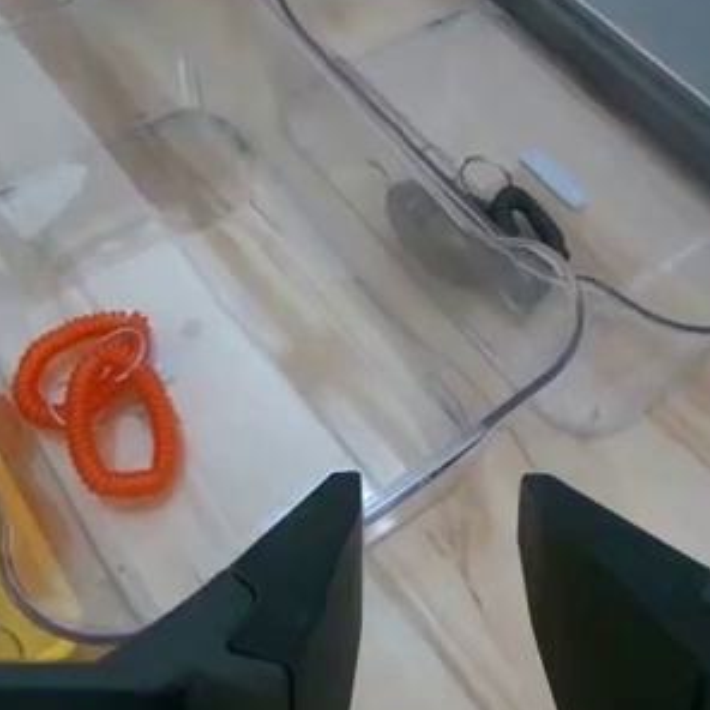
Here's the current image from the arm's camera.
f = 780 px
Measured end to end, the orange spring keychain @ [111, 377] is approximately 6.2 cm.
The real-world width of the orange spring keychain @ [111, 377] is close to 4.2 cm.
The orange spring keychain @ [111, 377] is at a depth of 30.7 cm.
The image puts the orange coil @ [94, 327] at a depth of 31.6 cm.
